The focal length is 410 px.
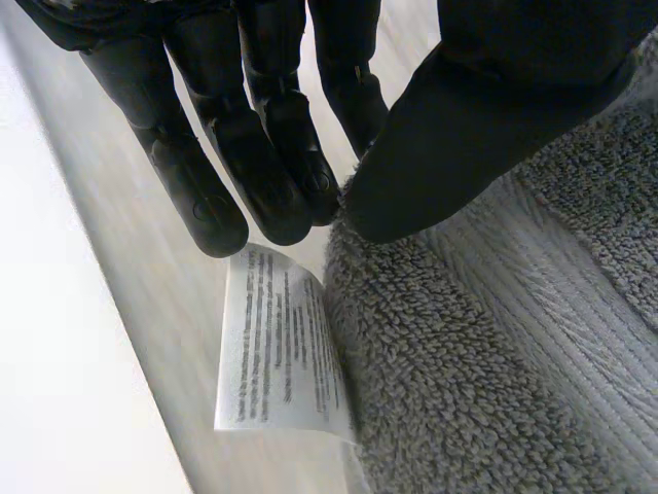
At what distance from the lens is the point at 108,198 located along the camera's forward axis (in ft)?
2.04

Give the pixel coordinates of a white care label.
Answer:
(272, 350)

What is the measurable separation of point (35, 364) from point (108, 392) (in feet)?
0.33

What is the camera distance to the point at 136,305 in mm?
601

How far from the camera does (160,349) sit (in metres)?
0.59

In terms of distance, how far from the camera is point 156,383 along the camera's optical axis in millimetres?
579

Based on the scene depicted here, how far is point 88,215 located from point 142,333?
0.20 meters

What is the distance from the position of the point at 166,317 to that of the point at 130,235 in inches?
5.46

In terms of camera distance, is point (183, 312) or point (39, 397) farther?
point (183, 312)

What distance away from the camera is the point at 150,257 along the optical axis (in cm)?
60.8

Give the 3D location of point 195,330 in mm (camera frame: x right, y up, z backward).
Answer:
(-198, -119, -594)

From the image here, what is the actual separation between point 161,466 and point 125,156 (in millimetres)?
452

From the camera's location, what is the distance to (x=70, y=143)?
0.64m

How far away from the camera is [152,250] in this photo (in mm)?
609

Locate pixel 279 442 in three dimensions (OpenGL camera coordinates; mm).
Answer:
(-71, -269, -564)

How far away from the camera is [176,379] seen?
23.07 inches

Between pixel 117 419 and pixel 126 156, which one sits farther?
pixel 126 156
